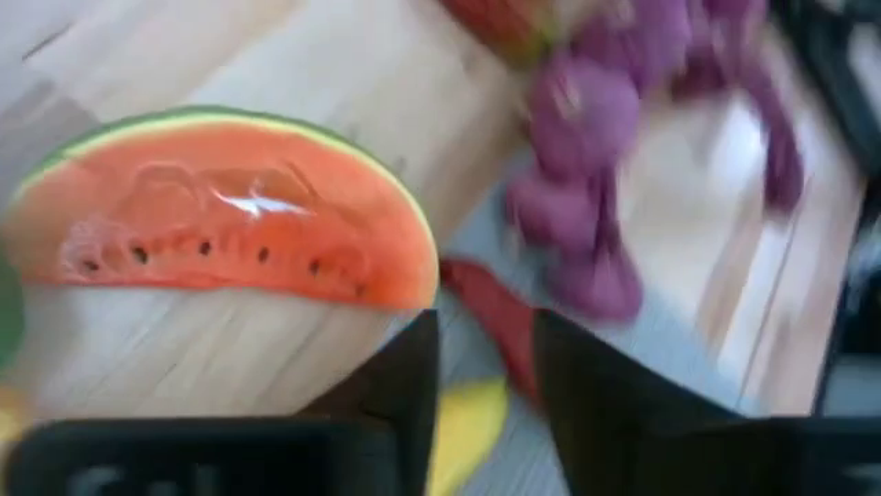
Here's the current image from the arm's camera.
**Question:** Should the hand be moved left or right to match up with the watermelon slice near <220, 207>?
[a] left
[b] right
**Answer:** [a] left

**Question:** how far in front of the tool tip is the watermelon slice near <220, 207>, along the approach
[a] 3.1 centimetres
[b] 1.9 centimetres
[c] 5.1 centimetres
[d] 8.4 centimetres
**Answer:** [c] 5.1 centimetres

